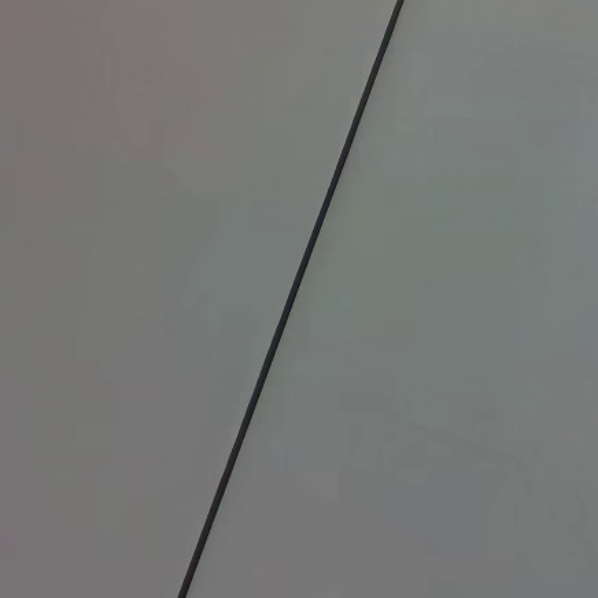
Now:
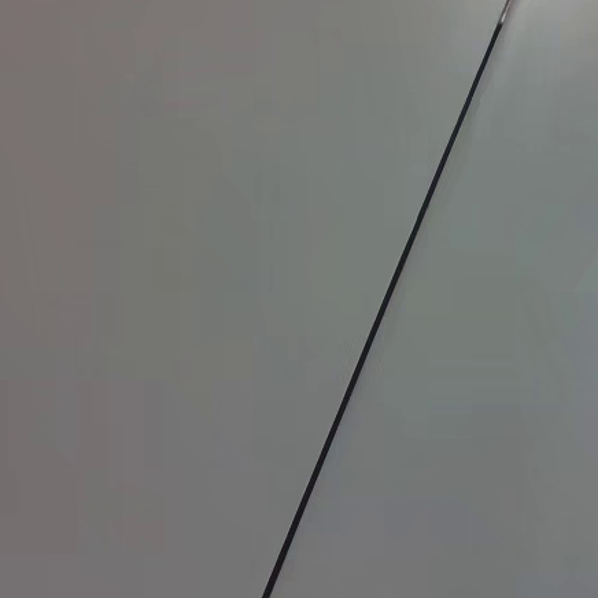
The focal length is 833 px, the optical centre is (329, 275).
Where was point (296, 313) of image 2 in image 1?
[277, 88]
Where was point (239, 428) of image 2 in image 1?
[225, 209]
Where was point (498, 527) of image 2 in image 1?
[496, 288]
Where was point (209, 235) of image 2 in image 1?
[176, 10]
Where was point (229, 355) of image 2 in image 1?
[209, 136]
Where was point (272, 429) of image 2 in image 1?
[259, 209]
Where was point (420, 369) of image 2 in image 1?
[411, 139]
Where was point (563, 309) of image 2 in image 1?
[563, 64]
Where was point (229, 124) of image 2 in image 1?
out of view
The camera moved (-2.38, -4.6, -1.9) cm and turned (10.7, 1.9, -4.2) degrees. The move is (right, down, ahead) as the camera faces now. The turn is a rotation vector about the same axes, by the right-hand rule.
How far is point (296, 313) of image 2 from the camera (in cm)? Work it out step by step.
In image 1: (277, 88)
Lens distortion: small
With the camera's turn undone = (277, 88) rotated by (-10.7, -1.9, 4.2) degrees = (259, 242)
Parallax in y = 242 - 313 = -71 px
Pixels from centre = 242 - 275 = -33 px
Depth = (focal length * move down - pixels from centre * move ahead) / parallax = (833 * (-4.6) - (-33) * (-1.9)) / (-71) = (-3831.8 - 62.7) / (-71) = -3894.5 / (-71) = 54.9 cm
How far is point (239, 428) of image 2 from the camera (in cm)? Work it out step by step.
In image 1: (225, 209)
Lens distortion: small
With the camera's turn undone = (225, 209) rotated by (-10.7, -1.9, 4.2) degrees = (196, 356)
Parallax in y = 356 - 428 = -72 px
Pixels from centre = 356 - 275 = 81 px
Depth = (focal length * move down - pixels from centre * move ahead) / parallax = (833 * (-4.6) - 81 * (-1.9)) / (-72) = (-3831.8 - (-153.9)) / (-72) = -3677.9 / (-72) = 51.1 cm
